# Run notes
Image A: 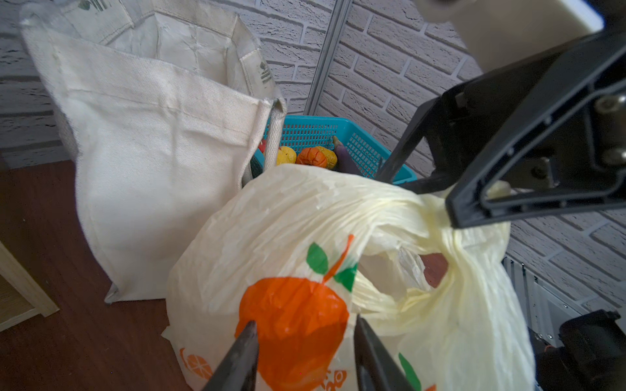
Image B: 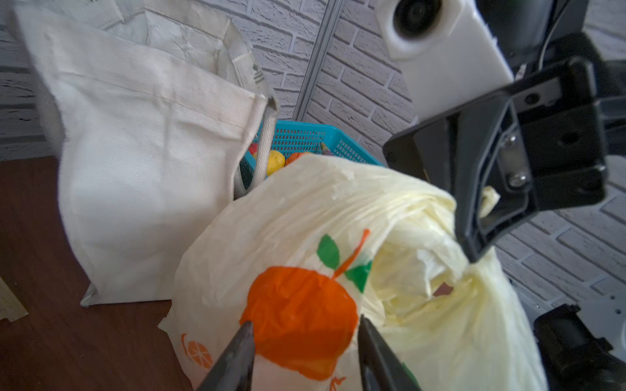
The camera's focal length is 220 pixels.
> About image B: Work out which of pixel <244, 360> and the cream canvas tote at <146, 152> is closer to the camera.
pixel <244, 360>
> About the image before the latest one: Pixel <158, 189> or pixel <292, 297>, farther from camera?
pixel <158, 189>
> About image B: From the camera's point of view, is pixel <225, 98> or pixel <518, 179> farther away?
pixel <225, 98>
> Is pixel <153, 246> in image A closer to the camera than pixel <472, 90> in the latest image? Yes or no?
no
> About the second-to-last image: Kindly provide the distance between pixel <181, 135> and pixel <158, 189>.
roughly 5.2 cm
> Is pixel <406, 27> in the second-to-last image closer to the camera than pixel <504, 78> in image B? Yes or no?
no
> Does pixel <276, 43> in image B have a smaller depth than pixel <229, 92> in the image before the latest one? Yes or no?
no
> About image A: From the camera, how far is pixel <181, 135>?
roughly 16.6 cm
